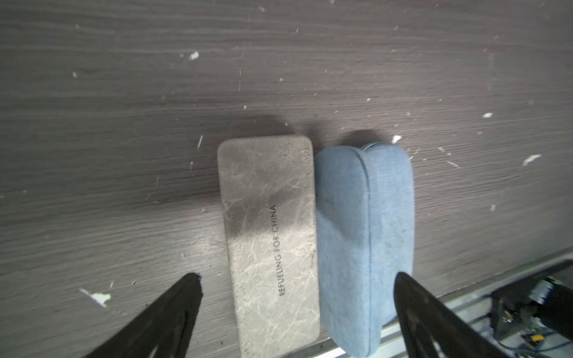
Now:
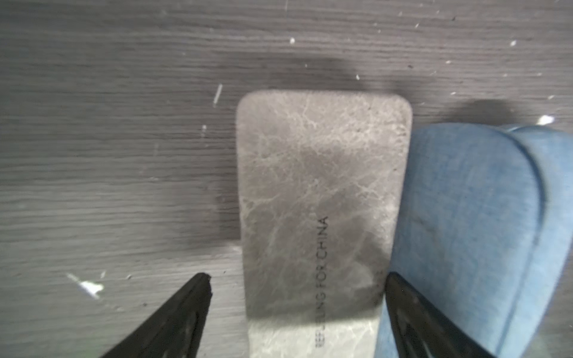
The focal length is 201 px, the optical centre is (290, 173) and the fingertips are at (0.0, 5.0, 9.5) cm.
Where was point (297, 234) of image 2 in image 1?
[259, 218]
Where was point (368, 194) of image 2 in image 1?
[295, 188]
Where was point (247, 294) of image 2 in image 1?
[230, 266]
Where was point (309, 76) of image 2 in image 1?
[257, 125]
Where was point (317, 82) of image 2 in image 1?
[262, 129]
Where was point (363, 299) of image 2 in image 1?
[304, 255]
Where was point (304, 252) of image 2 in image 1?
[264, 229]
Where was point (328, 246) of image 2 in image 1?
[278, 223]
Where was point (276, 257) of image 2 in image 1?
[247, 234]
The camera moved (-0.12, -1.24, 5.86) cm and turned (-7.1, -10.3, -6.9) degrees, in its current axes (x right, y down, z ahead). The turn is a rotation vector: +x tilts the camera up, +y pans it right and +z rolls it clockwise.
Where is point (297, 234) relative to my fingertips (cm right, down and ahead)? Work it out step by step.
Same point in image 1: (259, 218)
Lens distortion: small
Corrected for the turn = (259, 218) rotated by (7.1, 10.3, 6.9) degrees = (292, 190)
Parallax in y = 190 − 234 = -44 px
Pixels from centre = 190 − 173 = 17 px
Depth = (focal length × move down − pixels from centre × move ahead) / parallax = (201 × (-1.24) − 17 × 5.86) / (-44) = (-249.24 − 99.62) / (-44) = -348.86 / (-44) = 7.9 cm
Right of the camera = (x − centre x) × depth / focal length = (297 − 290) × 7.9 / 201 = 0.3 cm
Down from the camera = (y − centre y) × depth / focal length = (234 − 173) × 7.9 / 201 = 2.4 cm
Offset = (right, down, depth) − fingertips = (0.3, 2.4, 7.9) − (0.0, 5.0, 9.5) = (0.3, -2.6, -1.6) cm
Between the fingers? no
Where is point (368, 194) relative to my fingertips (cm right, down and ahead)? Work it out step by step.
Same point in image 1: (295, 188)
Lens distortion: small
Corrected for the turn = (295, 188) rotated by (7.1, 10.3, 6.9) degrees = (331, 166)
Parallax in x = 331 − 368 = -37 px
Pixels from centre = 331 − 290 = 41 px
Depth = (focal length × move right − pixels from centre × move ahead) / parallax = (201 × (-0.12) − 41 × 5.86) / (-37) = (-24.12 − 240.26) / (-37) = -264.38 / (-37) = 7.1 cm
Right of the camera = (x − centre x) × depth / focal length = (368 − 290) × 7.1 / 201 = 2.8 cm
Down from the camera = (y − centre y) × depth / focal length = (194 − 173) × 7.1 / 201 = 0.7 cm
Offset = (right, down, depth) − fingertips = (2.8, 0.7, 7.1) − (0.0, 5.0, 9.5) = (2.8, -4.3, -2.4) cm
Between the fingers? no
